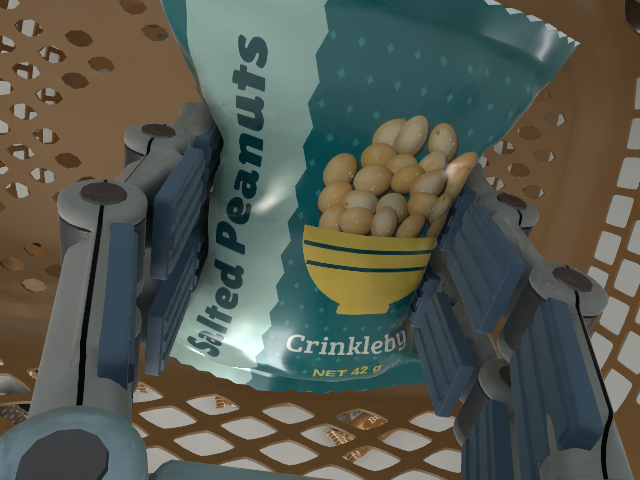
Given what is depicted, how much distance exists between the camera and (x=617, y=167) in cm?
25.6

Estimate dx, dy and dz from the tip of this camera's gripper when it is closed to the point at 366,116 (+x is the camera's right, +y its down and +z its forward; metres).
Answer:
(0.010, -0.024, -0.032)

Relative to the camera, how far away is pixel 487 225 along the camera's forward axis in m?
0.118

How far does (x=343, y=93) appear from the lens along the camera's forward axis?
0.379ft

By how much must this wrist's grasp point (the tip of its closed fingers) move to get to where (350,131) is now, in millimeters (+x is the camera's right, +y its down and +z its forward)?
(7, -21, -32)

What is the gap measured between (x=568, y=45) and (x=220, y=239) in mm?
103

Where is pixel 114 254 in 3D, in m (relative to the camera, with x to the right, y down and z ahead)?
(-0.032, 0.002, 0.079)

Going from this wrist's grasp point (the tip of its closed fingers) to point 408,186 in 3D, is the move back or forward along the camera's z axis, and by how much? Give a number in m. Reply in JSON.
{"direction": "back", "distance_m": 0.023}

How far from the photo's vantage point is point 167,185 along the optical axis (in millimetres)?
101

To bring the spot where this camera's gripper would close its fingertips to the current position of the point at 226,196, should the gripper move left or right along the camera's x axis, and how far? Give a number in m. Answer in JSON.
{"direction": "left", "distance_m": 0.024}

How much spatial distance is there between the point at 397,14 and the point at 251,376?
124mm

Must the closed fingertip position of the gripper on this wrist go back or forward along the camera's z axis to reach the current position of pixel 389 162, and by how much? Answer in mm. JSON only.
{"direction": "back", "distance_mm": 28}

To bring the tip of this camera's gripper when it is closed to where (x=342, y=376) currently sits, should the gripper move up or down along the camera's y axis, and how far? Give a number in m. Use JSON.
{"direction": "down", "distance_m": 0.047}

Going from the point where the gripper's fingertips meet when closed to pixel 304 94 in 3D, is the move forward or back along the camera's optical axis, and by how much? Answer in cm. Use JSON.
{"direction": "back", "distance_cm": 3.4}

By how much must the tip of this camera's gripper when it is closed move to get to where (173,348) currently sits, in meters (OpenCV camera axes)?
(-0.052, 0.042, 0.031)

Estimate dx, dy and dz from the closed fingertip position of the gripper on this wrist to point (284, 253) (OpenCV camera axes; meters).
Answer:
(-0.009, 0.007, -0.017)

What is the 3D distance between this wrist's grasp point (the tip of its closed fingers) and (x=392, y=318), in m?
0.034

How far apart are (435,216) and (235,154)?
2.09 inches

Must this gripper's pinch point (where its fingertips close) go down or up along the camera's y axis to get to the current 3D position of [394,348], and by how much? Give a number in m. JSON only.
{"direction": "down", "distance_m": 0.038}

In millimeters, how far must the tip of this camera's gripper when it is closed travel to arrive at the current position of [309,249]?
19
